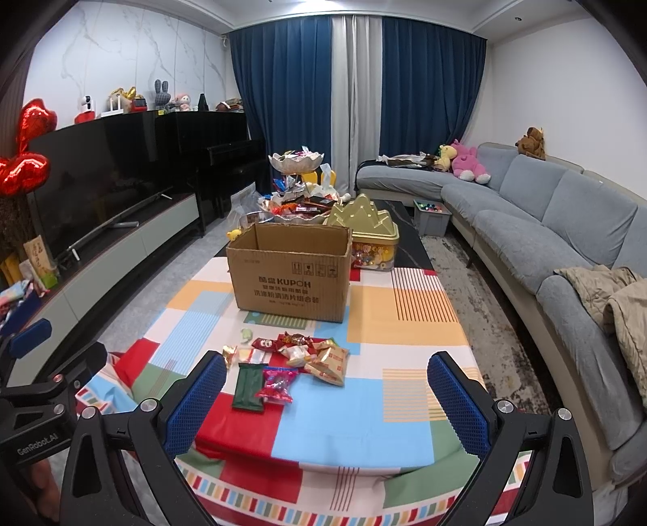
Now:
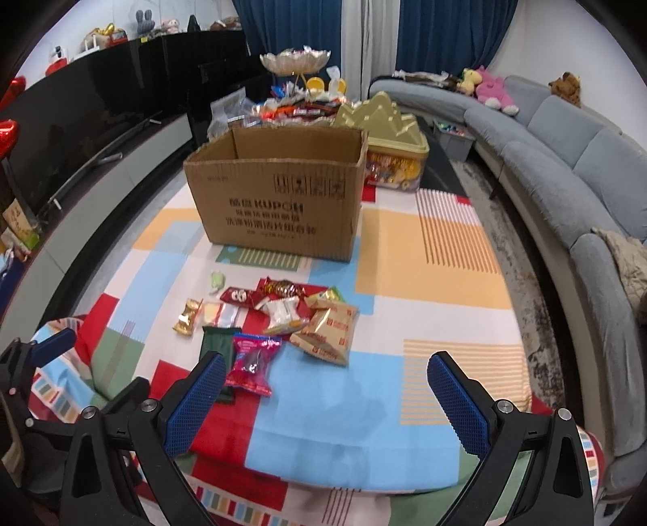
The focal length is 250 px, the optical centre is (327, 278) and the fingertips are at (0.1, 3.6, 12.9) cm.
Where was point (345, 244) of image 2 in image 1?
[339, 309]
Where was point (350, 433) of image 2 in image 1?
[348, 428]
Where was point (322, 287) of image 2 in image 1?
[323, 338]
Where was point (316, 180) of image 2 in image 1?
[319, 266]
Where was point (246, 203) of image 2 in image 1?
[271, 280]
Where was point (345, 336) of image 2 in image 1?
[341, 365]
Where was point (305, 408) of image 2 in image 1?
[315, 413]
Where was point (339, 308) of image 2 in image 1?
[336, 348]
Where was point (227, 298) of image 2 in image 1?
[257, 345]
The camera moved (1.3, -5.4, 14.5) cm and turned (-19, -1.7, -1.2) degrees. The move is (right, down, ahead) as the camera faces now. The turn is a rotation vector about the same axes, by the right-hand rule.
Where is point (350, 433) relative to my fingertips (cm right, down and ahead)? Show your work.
In image 1: (348, 428)
Lens distortion: noticeable, but triangulation still works here
Without the rotation = (348, 428) rotated by (19, 1.7, 1.2) degrees = (351, 332)
Shift in y = 332 − 433 = -101 px
Pixels from centre = 332 − 278 = 54 px
Depth = (focal length × move down − pixels from centre × move ahead) / shift = (250 × (-5.4) − 54 × 14.5) / (-101) = (-1350 − 783) / (-101) = -2133 / (-101) = 21.1 cm
Right of the camera ≈ 2.3 cm
Down from the camera ≈ 15.2 cm
From the fingertips = (right, down, depth) − fingertips = (2.3, 15.2, 21.1) − (0.1, 3.6, 12.9) = (2.2, 11.6, 8.2) cm
If I closed now, would that point be between the fingertips? no
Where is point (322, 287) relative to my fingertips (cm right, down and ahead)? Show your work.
In image 1: (323, 338)
Lens distortion: too large to triangulate
Estimated depth ≈ 33.1 cm
Right of the camera = (x − centre x) × depth / focal length = (322 − 327) × 33.1 / 250 = -0.7 cm
Down from the camera = (y − centre y) × depth / focal length = (287 − 278) × 33.1 / 250 = 1.2 cm
From the fingertips = (right, down, depth) − fingertips = (-0.7, 1.2, 33.1) − (0.1, 3.6, 12.9) = (-0.8, -2.4, 20.2) cm
If I closed now, would that point be between the fingertips? no
